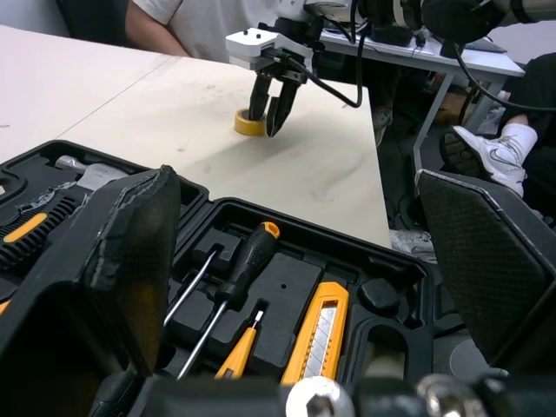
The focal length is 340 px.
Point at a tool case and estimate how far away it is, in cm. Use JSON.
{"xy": [388, 286], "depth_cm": 26.1}
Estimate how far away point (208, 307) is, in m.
0.225
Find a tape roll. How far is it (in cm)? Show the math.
Location: (249, 128)
Endpoints: (234, 122), (264, 122)
Size in pixels = 264 - 234 = 30 px
Real size ≈ 4.0 cm
Distance = focal length · real size / size in pixels = 340 · 4.0 / 30 = 45.3 cm
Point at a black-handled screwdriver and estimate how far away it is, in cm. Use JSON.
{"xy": [257, 251], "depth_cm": 26.4}
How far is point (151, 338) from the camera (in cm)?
7.2
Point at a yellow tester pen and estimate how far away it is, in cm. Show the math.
Location: (315, 355)
Endpoints: (301, 330), (340, 345)
Size in pixels = √((340 - 301)² + (345 - 330)²) = 42 px
Real size ≈ 2.7 cm
Distance = focal length · real size / size in pixels = 340 · 2.7 / 42 = 21.9 cm
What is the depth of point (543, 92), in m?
1.012
